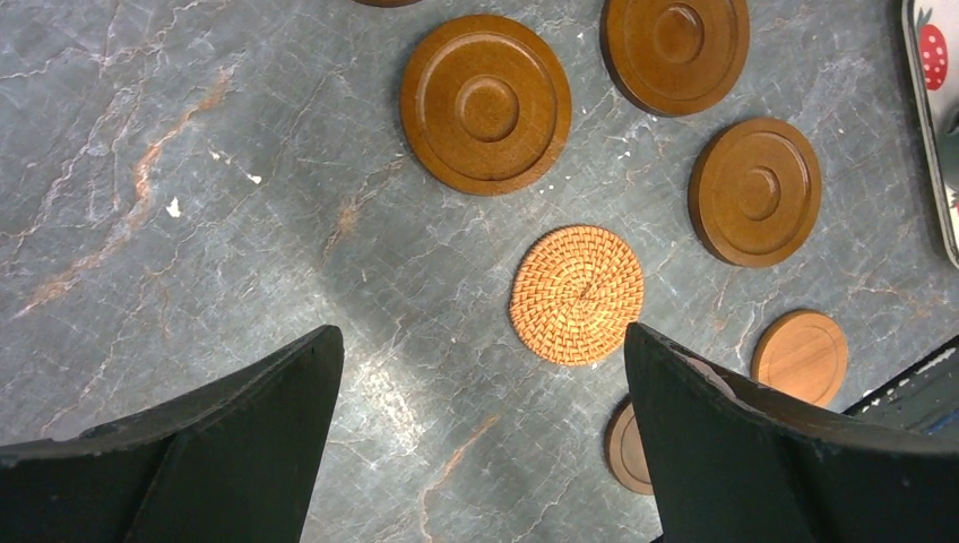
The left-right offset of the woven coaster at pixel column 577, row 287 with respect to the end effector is 65 mm right.
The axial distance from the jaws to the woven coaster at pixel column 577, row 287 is 126 mm.
